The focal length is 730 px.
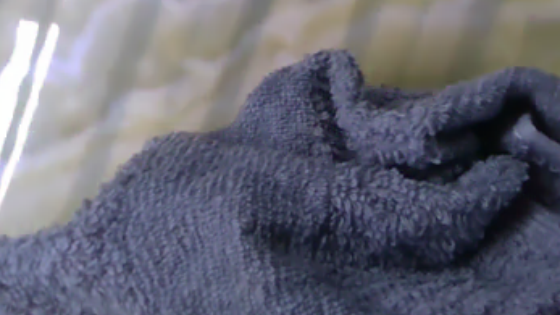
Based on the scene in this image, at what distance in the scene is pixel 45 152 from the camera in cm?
29.0

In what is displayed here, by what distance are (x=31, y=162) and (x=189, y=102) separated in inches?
2.63

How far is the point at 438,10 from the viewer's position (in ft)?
0.855

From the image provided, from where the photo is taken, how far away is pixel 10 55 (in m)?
0.292

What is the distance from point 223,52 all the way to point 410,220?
5.14 inches

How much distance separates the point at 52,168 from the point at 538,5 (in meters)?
0.192

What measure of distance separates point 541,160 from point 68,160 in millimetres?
179

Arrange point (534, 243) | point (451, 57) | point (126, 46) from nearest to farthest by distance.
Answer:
point (534, 243) → point (451, 57) → point (126, 46)

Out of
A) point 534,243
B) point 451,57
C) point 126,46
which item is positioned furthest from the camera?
point 126,46

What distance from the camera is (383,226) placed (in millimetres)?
170

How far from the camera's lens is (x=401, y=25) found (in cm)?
26.3

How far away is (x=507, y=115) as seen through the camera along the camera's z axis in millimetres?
199

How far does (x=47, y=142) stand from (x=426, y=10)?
153mm

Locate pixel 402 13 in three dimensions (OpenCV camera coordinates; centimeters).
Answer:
(4.5, -5.3, 26.3)

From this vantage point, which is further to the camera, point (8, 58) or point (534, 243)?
point (8, 58)

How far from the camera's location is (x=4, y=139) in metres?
0.293

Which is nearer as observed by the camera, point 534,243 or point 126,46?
point 534,243

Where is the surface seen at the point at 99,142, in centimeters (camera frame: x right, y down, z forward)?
(-6.9, -0.6, 28.6)

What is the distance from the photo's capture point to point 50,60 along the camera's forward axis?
289mm

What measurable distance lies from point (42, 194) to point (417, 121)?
0.165m

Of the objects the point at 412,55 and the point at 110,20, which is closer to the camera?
the point at 412,55

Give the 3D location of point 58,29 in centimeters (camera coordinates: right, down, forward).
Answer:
(-8.5, -4.9, 28.8)

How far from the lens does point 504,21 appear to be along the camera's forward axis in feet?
0.840
